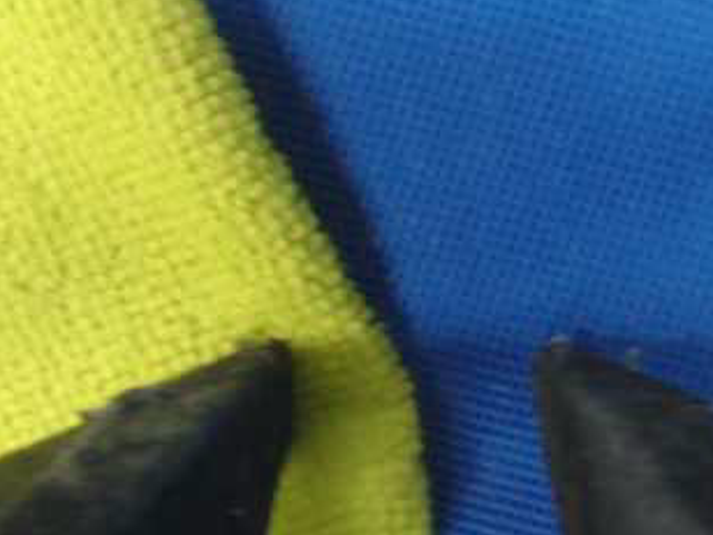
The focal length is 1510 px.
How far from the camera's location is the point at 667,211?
0.16 meters

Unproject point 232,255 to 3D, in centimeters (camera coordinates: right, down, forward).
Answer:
(-1.4, -0.1, 16.9)

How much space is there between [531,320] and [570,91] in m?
0.03

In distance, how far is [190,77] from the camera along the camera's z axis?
0.15 meters

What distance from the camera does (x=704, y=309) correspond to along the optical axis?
0.526 ft

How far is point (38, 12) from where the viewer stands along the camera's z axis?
15.1 cm

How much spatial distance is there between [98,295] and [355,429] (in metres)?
0.03

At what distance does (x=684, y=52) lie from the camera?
0.16m

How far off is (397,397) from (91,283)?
3.6 centimetres

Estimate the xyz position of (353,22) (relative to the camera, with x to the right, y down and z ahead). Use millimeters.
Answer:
(0, -26, 164)

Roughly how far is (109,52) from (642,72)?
55 millimetres

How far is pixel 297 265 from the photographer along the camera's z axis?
0.17m

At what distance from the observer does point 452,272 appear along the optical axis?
0.17 meters

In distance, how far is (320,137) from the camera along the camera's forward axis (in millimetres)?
164

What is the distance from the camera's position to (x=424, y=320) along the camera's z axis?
165 millimetres

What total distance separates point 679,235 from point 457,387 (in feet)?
0.10

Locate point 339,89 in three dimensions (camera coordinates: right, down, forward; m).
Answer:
(-0.002, -0.019, 0.164)

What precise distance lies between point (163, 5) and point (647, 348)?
0.203ft
